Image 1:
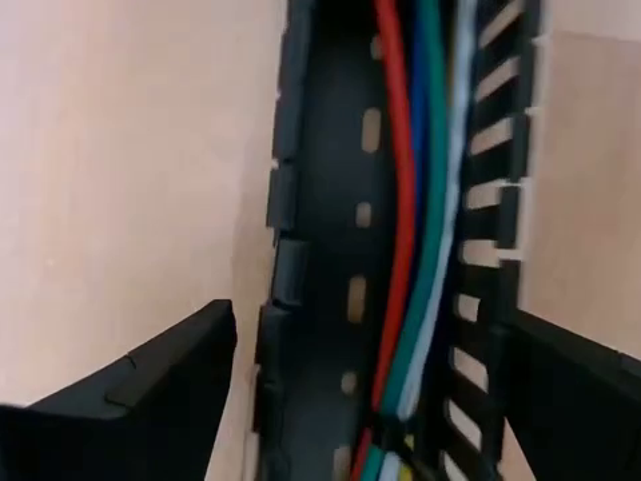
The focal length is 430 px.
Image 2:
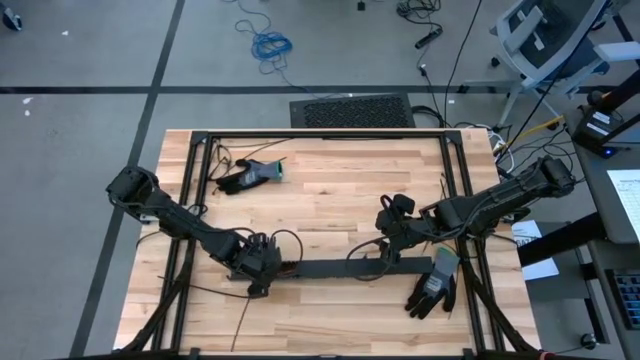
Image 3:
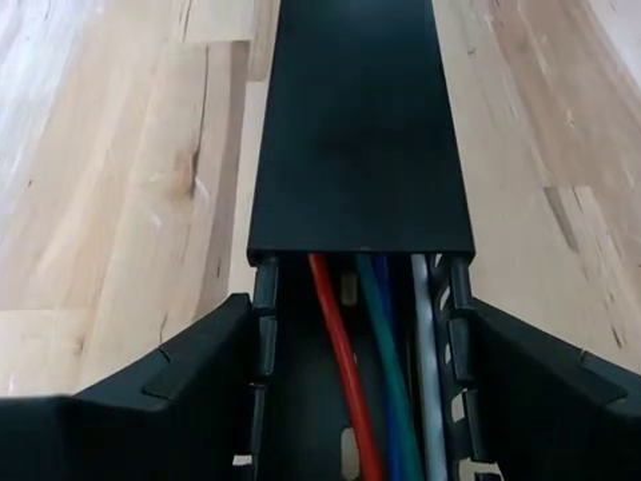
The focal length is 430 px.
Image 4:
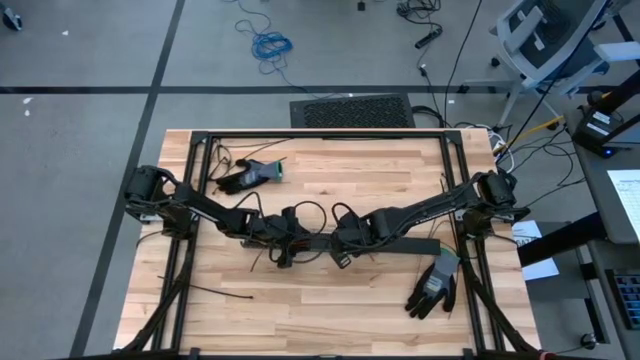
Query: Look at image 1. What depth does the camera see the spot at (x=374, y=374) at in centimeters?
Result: 12.5 centimetres.
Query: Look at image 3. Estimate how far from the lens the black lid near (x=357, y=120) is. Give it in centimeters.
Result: 11.0 centimetres.
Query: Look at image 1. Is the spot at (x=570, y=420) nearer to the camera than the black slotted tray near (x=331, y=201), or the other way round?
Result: The spot at (x=570, y=420).
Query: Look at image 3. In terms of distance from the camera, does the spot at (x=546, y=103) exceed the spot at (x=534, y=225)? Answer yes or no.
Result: Yes.
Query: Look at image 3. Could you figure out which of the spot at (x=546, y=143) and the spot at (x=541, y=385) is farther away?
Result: The spot at (x=546, y=143).
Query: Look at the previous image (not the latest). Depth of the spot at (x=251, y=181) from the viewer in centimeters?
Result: 17.0 centimetres.
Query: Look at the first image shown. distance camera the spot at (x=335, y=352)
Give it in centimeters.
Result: 12.4 centimetres.
